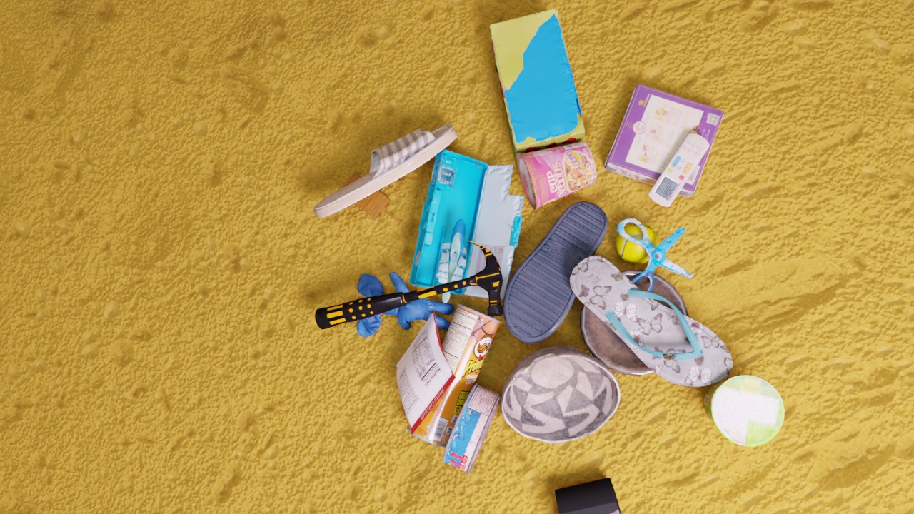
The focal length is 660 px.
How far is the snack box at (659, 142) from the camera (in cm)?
106.6
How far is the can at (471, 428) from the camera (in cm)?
100.9
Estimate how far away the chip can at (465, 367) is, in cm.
105.1
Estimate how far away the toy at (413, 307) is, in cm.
108.2
